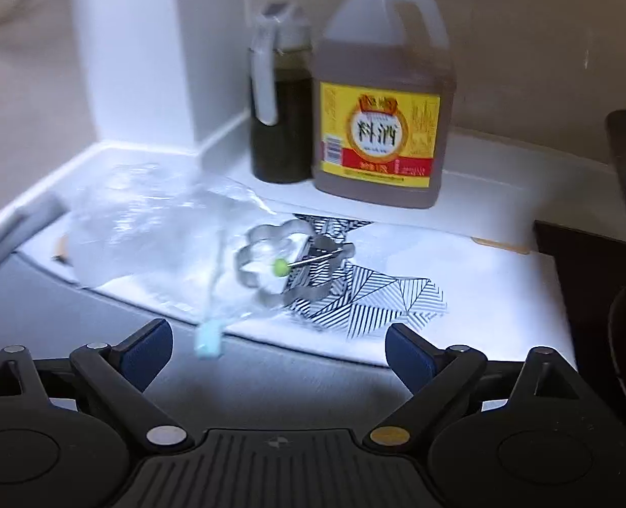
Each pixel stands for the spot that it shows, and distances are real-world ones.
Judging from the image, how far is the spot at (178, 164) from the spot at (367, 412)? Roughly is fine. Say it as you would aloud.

Thirty-one centimetres

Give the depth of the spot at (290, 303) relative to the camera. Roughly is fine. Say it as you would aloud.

Twenty-seven centimetres

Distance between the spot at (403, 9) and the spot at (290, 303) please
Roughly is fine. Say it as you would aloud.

Twenty-six centimetres

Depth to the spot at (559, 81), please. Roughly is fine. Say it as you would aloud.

Thirty-three centimetres

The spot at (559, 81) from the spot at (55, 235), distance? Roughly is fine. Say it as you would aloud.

Fifty-seven centimetres

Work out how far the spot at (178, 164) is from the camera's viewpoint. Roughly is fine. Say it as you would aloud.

Thirty-eight centimetres

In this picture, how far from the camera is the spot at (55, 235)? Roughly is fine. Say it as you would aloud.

Thirty-two centimetres

